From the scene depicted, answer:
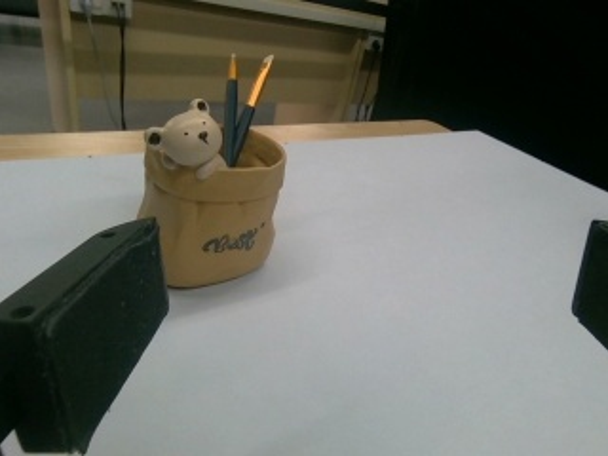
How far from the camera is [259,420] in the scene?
0.599 feet

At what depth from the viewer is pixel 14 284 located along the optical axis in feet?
0.736

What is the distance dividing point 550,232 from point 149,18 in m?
1.434

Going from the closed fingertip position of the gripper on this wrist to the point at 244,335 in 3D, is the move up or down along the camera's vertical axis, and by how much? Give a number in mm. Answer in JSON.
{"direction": "down", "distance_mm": 51}

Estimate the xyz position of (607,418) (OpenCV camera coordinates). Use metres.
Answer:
(0.168, 0.106, 0.218)

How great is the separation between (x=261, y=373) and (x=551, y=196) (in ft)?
1.464

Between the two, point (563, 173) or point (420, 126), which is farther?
point (420, 126)

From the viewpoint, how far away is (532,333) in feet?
0.880

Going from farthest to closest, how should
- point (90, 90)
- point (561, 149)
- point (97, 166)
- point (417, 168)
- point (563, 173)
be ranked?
point (90, 90) → point (561, 149) → point (563, 173) → point (417, 168) → point (97, 166)

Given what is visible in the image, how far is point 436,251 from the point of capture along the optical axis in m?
0.333

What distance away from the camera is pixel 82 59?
4.452ft

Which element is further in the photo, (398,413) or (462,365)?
(462,365)

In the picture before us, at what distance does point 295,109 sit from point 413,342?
2.161 m

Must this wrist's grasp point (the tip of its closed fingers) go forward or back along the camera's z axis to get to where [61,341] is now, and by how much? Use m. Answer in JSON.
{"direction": "back", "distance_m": 0.055}

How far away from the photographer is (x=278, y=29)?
164.5cm

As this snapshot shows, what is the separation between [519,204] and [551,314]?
195 millimetres

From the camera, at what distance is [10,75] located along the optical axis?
2458 mm

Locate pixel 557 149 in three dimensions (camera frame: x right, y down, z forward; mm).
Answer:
(730, -227, 1140)

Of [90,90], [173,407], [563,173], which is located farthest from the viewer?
[90,90]

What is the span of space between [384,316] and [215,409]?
0.118 meters

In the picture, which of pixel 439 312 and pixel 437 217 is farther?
pixel 437 217

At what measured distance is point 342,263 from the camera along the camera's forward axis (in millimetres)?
297

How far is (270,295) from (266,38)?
1.609 meters

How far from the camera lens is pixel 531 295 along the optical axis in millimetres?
305

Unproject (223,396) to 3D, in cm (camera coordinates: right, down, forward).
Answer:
(-3.7, 7.7, 19.0)

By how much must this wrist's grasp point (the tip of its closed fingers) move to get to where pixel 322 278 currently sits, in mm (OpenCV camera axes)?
(-4, 27, 165)

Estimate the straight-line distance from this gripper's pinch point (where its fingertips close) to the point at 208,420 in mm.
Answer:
117
